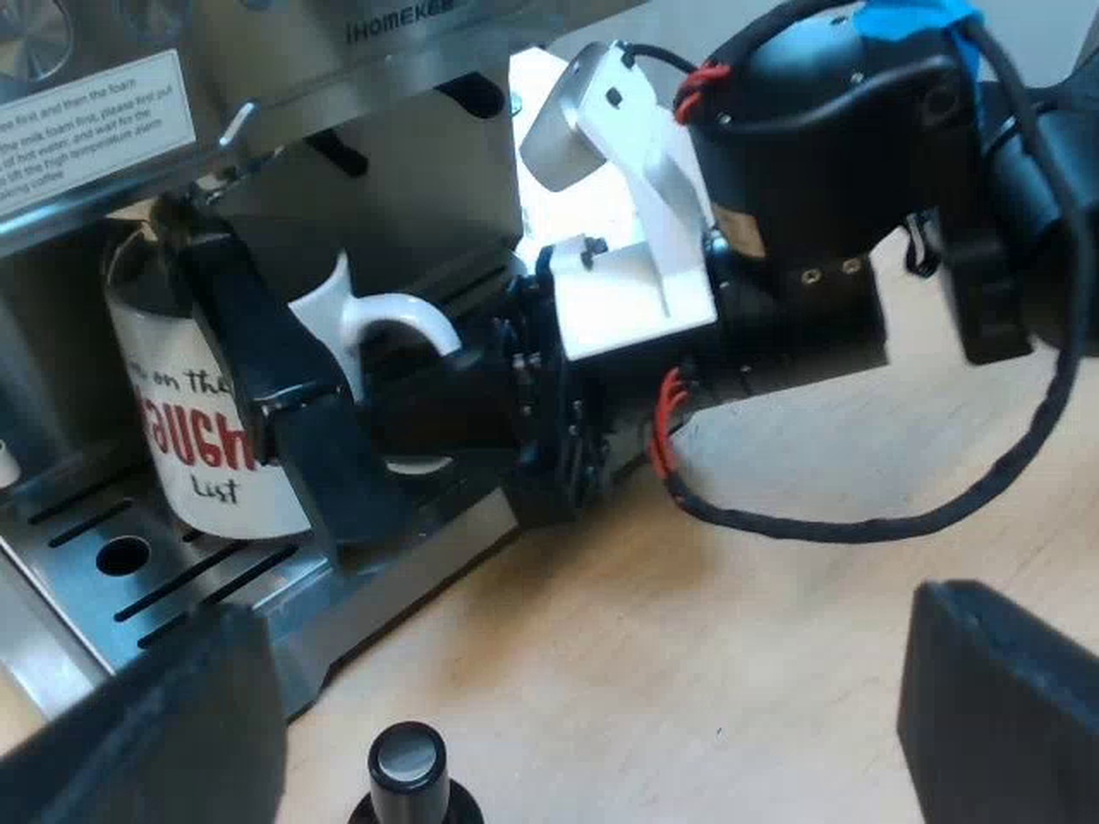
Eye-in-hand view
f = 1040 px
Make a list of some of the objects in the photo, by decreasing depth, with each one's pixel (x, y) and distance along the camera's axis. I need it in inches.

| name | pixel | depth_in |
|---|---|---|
| silver espresso machine | [385, 126] | 17.5 |
| black coffee tamper | [409, 780] | 12.7 |

